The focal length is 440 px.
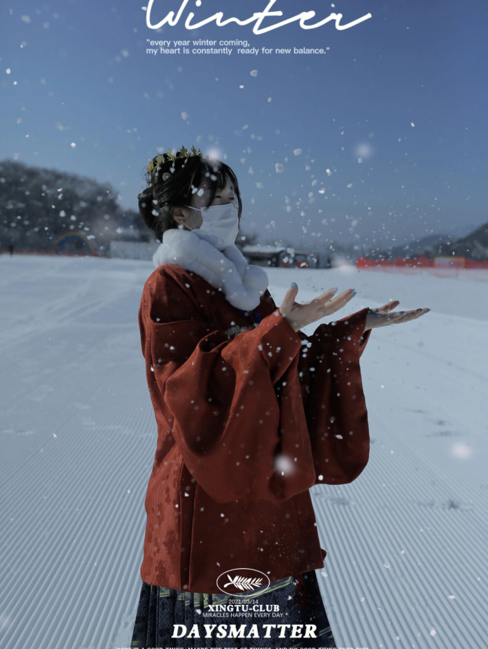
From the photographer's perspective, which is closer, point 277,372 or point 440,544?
point 277,372

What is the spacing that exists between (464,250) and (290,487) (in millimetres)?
24838

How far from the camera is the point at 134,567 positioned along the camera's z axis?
6.12ft

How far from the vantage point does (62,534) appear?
206 cm

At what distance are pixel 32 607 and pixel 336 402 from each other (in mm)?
1471

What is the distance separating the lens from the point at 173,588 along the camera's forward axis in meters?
1.03

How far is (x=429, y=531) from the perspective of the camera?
2148 mm

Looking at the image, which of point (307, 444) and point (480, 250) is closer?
point (307, 444)

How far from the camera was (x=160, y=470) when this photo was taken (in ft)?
3.44

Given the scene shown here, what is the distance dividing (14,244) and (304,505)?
37.9 metres

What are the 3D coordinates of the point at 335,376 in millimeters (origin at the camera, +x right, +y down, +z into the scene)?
(217, 123, 1055)

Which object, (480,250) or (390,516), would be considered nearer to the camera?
(390,516)

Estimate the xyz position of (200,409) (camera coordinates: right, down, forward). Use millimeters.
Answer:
(-79, 157, 813)

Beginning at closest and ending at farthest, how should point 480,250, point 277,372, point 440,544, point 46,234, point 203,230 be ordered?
point 277,372 < point 203,230 < point 440,544 < point 480,250 < point 46,234

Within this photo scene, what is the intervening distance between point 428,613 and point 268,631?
934 mm

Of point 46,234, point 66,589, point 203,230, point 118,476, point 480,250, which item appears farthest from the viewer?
point 46,234

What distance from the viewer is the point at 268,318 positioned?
2.60ft

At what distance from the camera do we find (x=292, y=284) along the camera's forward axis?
0.73 m

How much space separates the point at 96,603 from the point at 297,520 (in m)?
1.09

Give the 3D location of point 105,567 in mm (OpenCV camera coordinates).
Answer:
(-578, 1017, 1852)

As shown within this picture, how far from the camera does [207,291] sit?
1020mm

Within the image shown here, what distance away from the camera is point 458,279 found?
14186mm

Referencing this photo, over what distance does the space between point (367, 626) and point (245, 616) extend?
815mm
